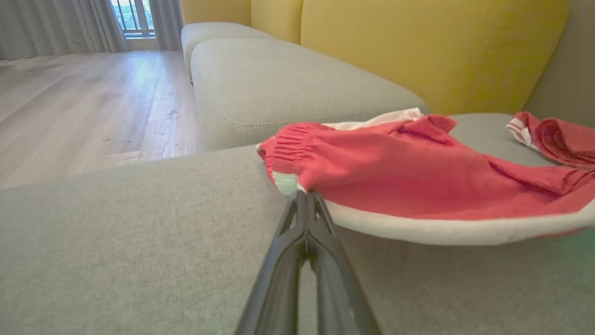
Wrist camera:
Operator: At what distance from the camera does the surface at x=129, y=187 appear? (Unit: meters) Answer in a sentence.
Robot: The surface at x=129, y=187 lies at roughly 0.228m from the camera.
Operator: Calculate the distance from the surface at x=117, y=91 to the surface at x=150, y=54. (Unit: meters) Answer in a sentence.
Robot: The real-world distance between the surface at x=117, y=91 and the surface at x=150, y=54 is approximately 1.375m.
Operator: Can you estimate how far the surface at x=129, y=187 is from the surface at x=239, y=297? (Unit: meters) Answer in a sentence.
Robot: A straight line from the surface at x=239, y=297 to the surface at x=129, y=187 would be 0.165m long.
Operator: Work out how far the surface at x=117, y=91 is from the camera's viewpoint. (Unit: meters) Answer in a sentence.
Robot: The estimated depth of the surface at x=117, y=91 from the camera is 1.627m.
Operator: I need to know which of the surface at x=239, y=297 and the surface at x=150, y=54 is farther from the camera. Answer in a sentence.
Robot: Ranking the surface at x=239, y=297 and the surface at x=150, y=54 by depth, the farther comes out as the surface at x=150, y=54.
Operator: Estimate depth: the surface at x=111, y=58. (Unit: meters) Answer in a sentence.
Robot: Judging by eye, the surface at x=111, y=58 is 2.466m from the camera.
